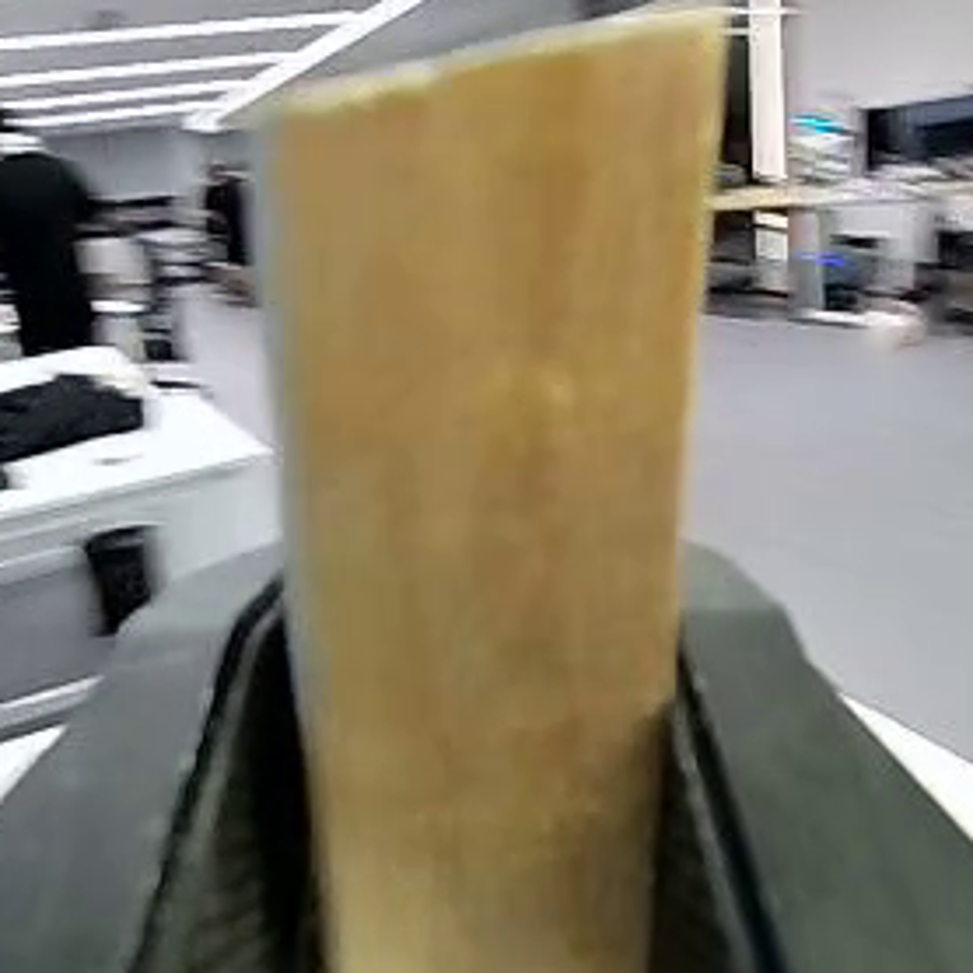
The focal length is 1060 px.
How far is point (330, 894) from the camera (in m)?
0.075
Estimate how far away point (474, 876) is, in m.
0.072
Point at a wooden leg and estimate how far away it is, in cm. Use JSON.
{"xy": [488, 225], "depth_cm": 5.7}
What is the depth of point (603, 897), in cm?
7.3
